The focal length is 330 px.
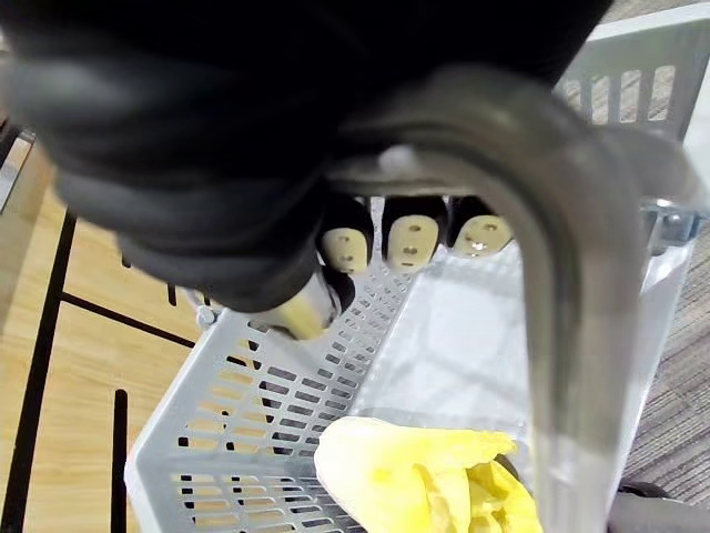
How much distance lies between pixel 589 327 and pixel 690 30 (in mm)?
191

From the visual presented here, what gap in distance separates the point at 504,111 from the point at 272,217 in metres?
0.041

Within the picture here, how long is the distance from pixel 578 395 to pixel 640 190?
8.3cm

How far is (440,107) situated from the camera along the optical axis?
5.4 centimetres

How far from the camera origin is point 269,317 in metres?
0.092

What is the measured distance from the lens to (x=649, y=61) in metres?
0.166

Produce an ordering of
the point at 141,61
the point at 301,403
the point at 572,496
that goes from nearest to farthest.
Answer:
the point at 141,61 < the point at 572,496 < the point at 301,403

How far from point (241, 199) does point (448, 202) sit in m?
0.061

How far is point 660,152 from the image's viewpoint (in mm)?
109

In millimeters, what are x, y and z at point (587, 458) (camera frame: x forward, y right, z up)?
(80, 57, -43)

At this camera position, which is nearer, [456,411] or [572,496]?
[572,496]

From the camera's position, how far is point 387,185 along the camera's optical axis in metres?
0.068

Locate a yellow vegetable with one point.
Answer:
(427, 479)

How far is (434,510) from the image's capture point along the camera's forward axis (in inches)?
8.09

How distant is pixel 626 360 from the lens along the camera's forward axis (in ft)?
0.217

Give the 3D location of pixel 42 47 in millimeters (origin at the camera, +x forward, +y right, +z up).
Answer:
(38, -36, 28)

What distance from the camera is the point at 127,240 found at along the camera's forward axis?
6.1 centimetres

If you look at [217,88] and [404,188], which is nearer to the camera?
[217,88]
